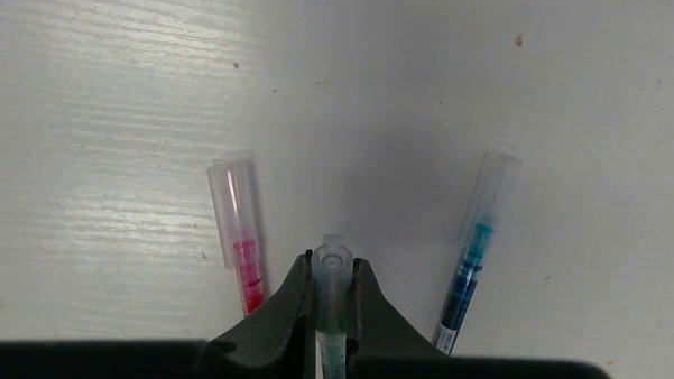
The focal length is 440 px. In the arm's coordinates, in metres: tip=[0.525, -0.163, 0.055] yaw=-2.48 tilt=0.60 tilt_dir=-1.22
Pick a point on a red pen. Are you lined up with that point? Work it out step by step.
Red pen: pixel (230, 177)
Going straight down, the gripper lands at: (326, 231)
Error right in the picture ≈ -0.037 m
Error up in the picture ≈ 0.024 m
Picture right, in the arm's axes = (cos(yaw), sin(yaw)) = (cos(-2.48), sin(-2.48)) = (-0.789, -0.614)
Picture up, in the arm's axes = (-sin(yaw), cos(yaw)) = (0.614, -0.789)
Move = error right · picture right + error up · picture up = -0.037 · (-0.789, -0.614) + 0.024 · (0.614, -0.789) = (0.044, 0.004) m
Target = tip + move = (0.525, -0.163) + (0.044, 0.004) = (0.569, -0.159) m
Distance to move = √(0.044² + 0.004²) = 0.044 m
Lined up (within 0.02 m)? 0.044 ≥ 0.02, so no
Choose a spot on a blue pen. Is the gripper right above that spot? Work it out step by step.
Blue pen: pixel (499, 167)
Going straight down, the gripper lands at: (326, 231)
Error right in the picture ≈ 0.073 m
Error up in the picture ≈ 0.025 m
Picture right, in the arm's axes = (cos(yaw), sin(yaw)) = (cos(-2.48), sin(-2.48)) = (-0.789, -0.614)
Picture up, in the arm's axes = (-sin(yaw), cos(yaw)) = (0.614, -0.789)
Move = error right · picture right + error up · picture up = 0.073 · (-0.789, -0.614) + 0.025 · (0.614, -0.789) = (-0.042, -0.065) m
Target = tip + move = (0.525, -0.163) + (-0.042, -0.065) = (0.483, -0.228) m
Distance to move = √((-0.042)² + (-0.065)²) = 0.077 m
Lined up (within 0.02 m)? 0.077 ≥ 0.02, so no
